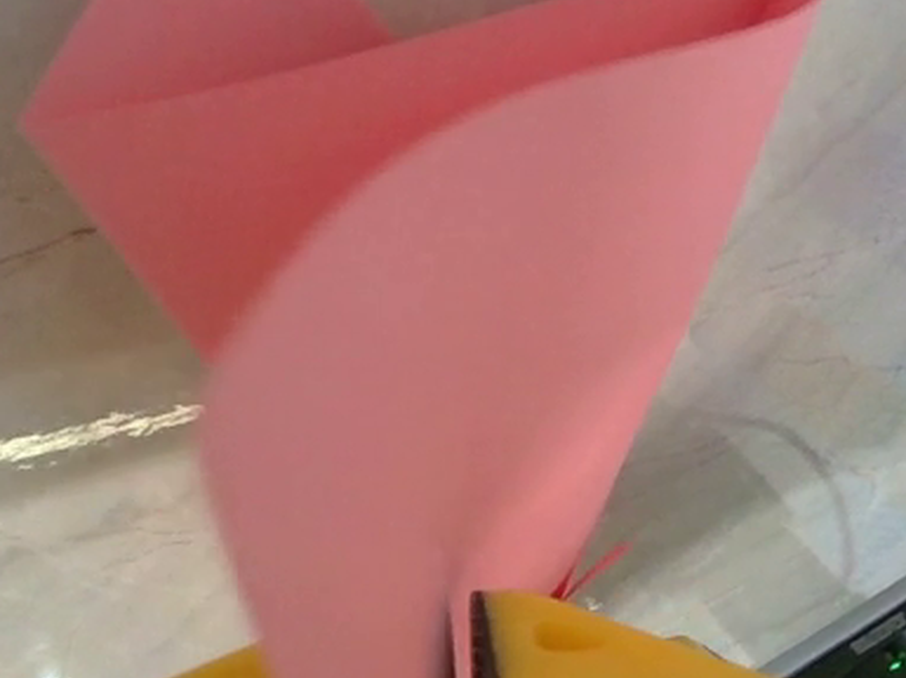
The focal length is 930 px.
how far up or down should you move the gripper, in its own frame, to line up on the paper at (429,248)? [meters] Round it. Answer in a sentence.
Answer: The up/down offset of the paper at (429,248) from the tool axis, in the end effector's frame, is 0.04 meters up.
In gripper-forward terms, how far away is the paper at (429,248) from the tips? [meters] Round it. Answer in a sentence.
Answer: For the fingertips to be even with the paper at (429,248), the arm must advance 0.01 meters.
